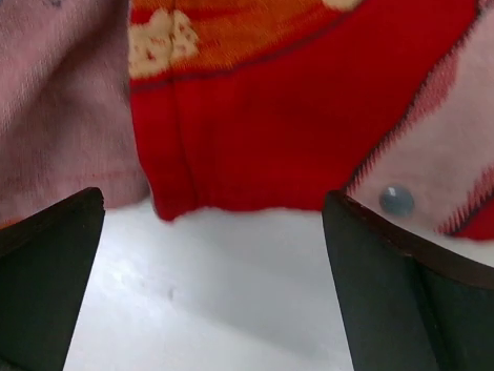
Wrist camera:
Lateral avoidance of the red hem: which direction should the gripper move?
left
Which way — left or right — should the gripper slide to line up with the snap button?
right
